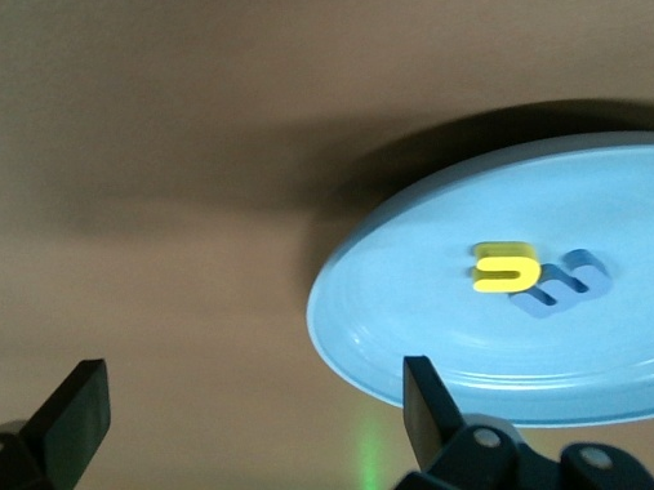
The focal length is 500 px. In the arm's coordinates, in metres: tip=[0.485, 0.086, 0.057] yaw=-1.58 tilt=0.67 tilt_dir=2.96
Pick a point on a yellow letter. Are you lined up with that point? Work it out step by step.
Yellow letter: at (507, 264)
Spot straight below the gripper: (281, 224)
Error right in the picture ≈ 0.090 m
Error up in the picture ≈ -0.001 m
Picture right, in the arm's axes = (cos(yaw), sin(yaw)) = (cos(-1.58), sin(-1.58)) = (-0.009, -1.000)
Picture up, in the arm's axes = (-sin(yaw), cos(yaw)) = (1.000, -0.009)
Move = error right × picture right + error up × picture up = 0.090 × (-0.009, -1.000) + (-0.001) × (1.000, -0.009) = (-0.002, -0.090) m
New position = tip + move = (0.485, 0.086) + (-0.002, -0.090) = (0.483, -0.004) m
Length of the move = √((-0.002)² + (-0.090)²) = 0.090 m
Lined up (within 0.02 m)? 0.090 ≥ 0.02, so no
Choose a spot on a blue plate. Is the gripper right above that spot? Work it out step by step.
Blue plate: at (613, 199)
Spot straight below the gripper: (281, 224)
Error right in the picture ≈ 0.118 m
Error up in the picture ≈ 0.032 m
Picture right, in the arm's axes = (cos(yaw), sin(yaw)) = (cos(-1.58), sin(-1.58)) = (-0.009, -1.000)
Picture up, in the arm's axes = (-sin(yaw), cos(yaw)) = (1.000, -0.009)
Move = error right × picture right + error up × picture up = 0.118 × (-0.009, -1.000) + 0.032 × (1.000, -0.009) = (0.031, -0.118) m
New position = tip + move = (0.485, 0.086) + (0.031, -0.118) = (0.516, -0.032) m
Length of the move = √(0.031² + (-0.118)²) = 0.122 m
Lined up (within 0.02 m)? 0.122 ≥ 0.02, so no
